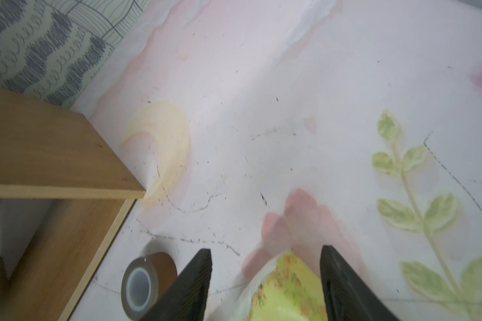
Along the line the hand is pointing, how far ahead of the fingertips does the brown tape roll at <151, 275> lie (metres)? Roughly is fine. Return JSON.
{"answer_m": 0.06}

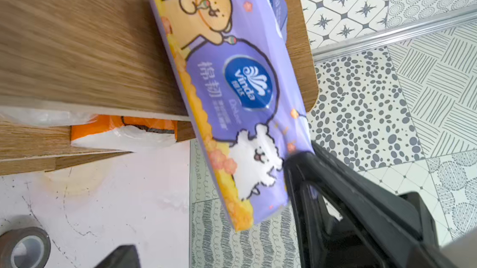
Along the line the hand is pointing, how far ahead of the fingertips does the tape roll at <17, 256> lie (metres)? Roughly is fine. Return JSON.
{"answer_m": 0.16}

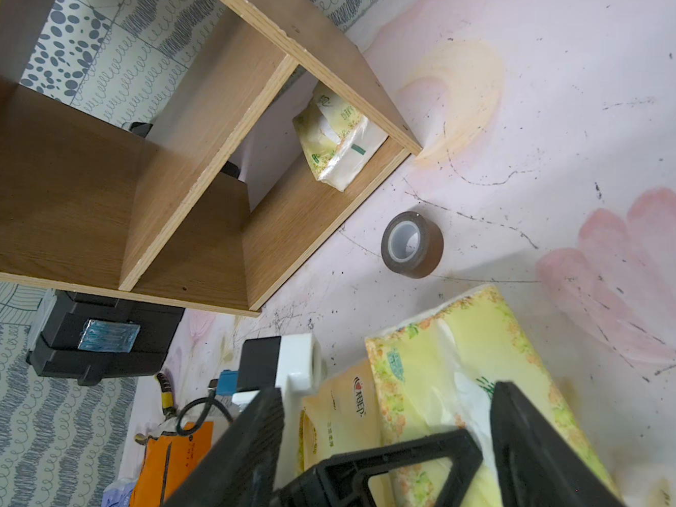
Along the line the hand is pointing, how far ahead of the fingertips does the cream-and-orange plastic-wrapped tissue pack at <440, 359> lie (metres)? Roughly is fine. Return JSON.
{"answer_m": 0.08}

